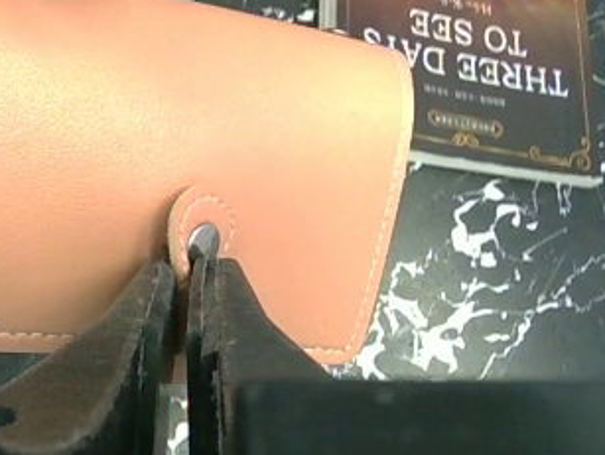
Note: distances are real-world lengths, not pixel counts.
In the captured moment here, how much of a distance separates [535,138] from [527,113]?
0.044 feet

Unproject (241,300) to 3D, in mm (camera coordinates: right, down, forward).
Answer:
(-9, 11, 118)

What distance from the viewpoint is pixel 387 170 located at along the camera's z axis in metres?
0.174

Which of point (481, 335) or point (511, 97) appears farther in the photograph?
point (511, 97)

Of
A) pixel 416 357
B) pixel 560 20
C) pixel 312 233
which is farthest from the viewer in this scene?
pixel 560 20

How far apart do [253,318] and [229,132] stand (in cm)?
5.4

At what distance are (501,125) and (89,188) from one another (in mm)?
280

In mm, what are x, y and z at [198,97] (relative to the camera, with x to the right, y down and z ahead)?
(-20, -25, 147)

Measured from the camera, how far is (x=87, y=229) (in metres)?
0.141

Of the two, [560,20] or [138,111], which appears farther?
[560,20]

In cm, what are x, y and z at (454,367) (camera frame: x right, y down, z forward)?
(6.6, 6.1, 35.1)

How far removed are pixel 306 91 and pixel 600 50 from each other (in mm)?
312

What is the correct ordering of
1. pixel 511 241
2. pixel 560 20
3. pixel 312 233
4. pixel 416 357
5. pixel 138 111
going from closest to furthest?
pixel 138 111
pixel 312 233
pixel 416 357
pixel 511 241
pixel 560 20

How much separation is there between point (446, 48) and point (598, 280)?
0.434 ft

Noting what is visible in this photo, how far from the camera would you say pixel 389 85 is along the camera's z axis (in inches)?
6.84

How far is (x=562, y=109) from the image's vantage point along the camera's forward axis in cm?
39.4

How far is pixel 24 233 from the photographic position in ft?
0.448

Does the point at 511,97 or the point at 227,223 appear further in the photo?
the point at 511,97

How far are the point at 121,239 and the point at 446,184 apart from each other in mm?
254

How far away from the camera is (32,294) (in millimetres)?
141

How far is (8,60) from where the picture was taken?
12.8 cm

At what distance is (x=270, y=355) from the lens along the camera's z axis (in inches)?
3.67

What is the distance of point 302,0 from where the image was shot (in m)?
0.382
